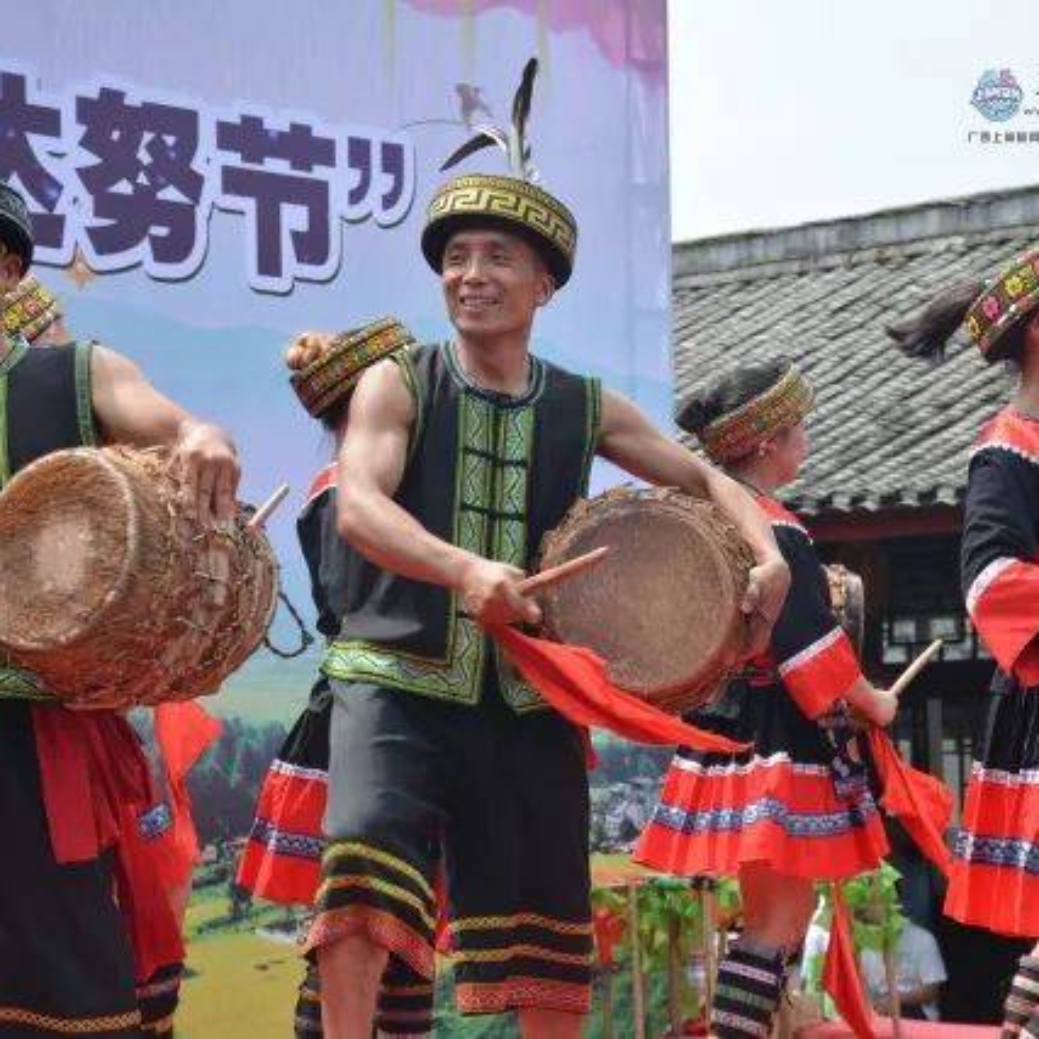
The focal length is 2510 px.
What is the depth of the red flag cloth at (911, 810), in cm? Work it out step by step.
Edge pixels: (867, 732), (945, 875)
True span: about 43.3 cm
Apparent span = sqrt((945 - 867)^2 + (875 - 732)^2) = 163 px
Distance = focal length * true span / apparent span = 2510 * 43.3 / 163 = 666.8 cm
